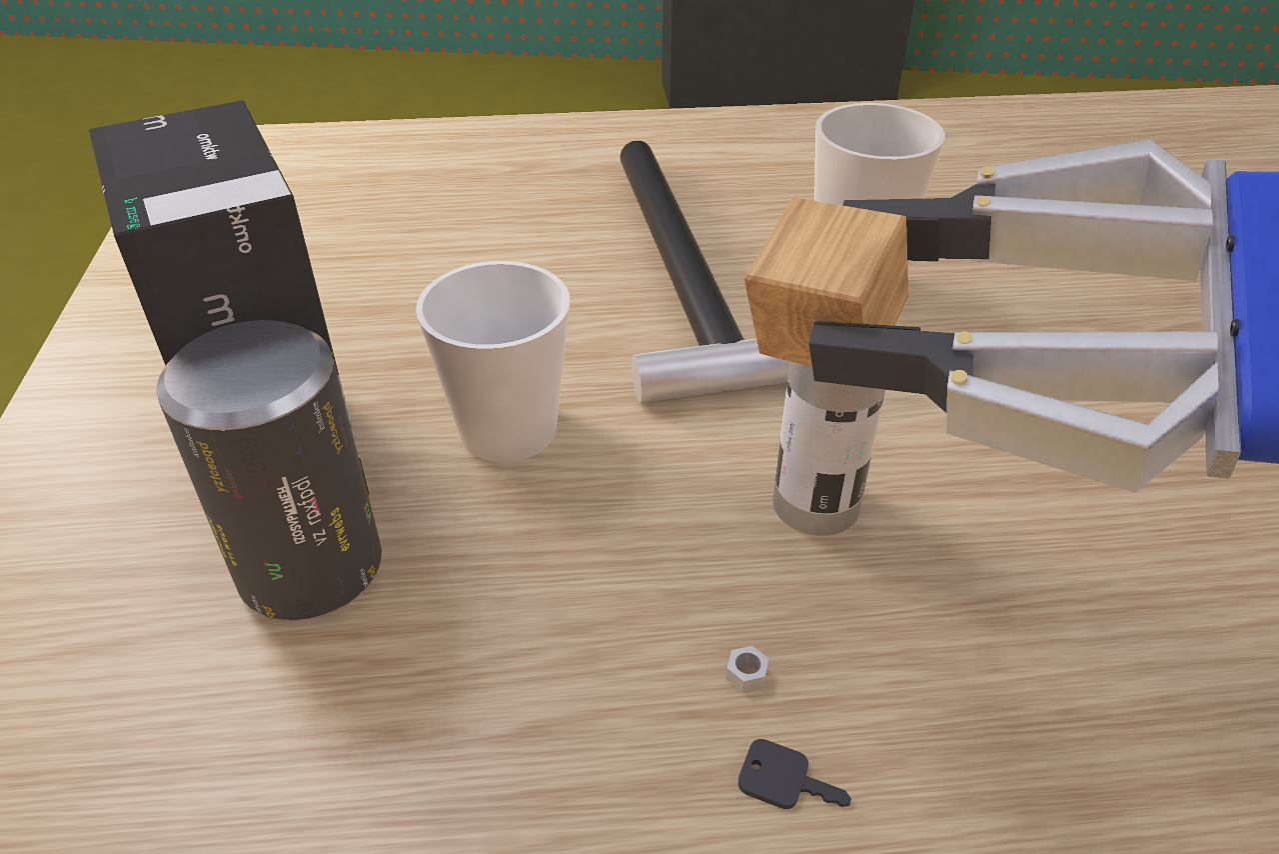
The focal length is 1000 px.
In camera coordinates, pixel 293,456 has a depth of 38.6 cm.
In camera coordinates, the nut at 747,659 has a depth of 42.8 cm.
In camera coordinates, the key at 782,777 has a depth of 38.8 cm.
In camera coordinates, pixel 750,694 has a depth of 41.9 cm.
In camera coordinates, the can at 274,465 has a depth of 38.3 cm.
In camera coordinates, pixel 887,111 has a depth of 59.6 cm.
